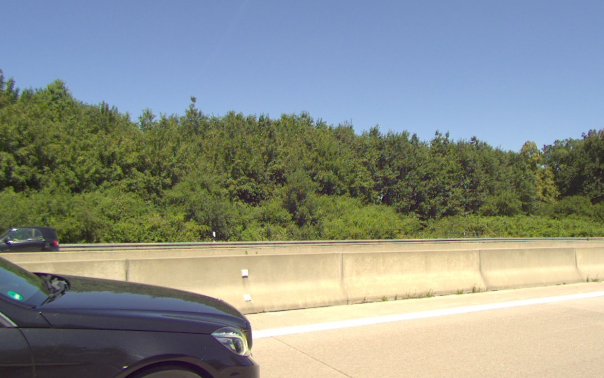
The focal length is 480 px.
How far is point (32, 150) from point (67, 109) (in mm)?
14034

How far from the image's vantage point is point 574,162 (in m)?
75.3

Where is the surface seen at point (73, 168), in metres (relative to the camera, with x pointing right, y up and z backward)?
(-14.72, 1.23, -31.04)

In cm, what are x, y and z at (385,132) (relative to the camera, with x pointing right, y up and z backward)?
(1202, 782, -6927)

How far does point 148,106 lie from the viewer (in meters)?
55.8

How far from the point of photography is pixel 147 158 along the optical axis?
35349 mm

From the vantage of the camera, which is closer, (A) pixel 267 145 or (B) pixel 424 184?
(A) pixel 267 145

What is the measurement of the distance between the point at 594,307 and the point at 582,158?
7689 centimetres

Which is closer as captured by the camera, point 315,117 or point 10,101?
point 10,101

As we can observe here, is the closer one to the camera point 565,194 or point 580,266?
point 580,266

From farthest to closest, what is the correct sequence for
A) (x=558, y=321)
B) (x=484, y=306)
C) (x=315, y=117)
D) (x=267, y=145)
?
(x=315, y=117) → (x=267, y=145) → (x=484, y=306) → (x=558, y=321)

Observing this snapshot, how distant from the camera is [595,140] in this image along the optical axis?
243 ft

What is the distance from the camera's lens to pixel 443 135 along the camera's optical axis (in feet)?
245

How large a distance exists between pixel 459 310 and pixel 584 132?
80716 mm

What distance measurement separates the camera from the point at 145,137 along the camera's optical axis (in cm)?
3740

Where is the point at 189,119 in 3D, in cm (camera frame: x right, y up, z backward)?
(-1222, 726, -5255)

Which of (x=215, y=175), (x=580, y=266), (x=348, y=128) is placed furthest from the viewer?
(x=348, y=128)

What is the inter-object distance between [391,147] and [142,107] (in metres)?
32.8

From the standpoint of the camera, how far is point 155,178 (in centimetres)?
3404

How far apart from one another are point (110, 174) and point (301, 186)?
45.2 feet

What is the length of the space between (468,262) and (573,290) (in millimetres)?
2085

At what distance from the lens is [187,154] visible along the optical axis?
123ft

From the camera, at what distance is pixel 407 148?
67.9m
